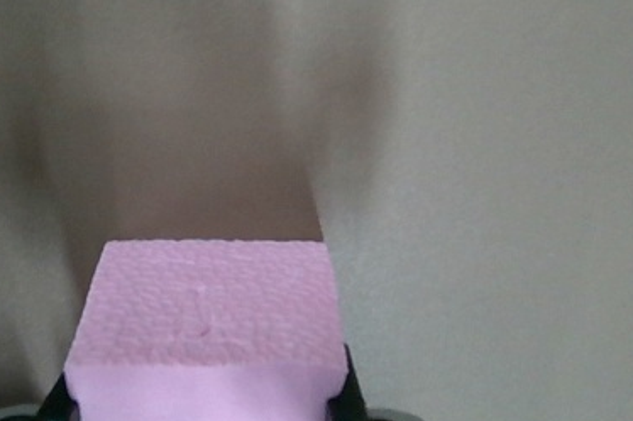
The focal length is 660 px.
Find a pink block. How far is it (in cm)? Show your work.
Position in the image: (205, 366)
Endpoints: (73, 395), (334, 395)
Span in the image = 334 - 73 = 261 px
Actual span ≈ 5.1 cm
Distance from the camera = focal length * actual span / span in the image = 660 * 5.1 / 261 = 12.9 cm
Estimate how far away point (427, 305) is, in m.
0.19
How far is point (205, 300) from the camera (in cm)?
14.3
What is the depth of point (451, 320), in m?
0.19
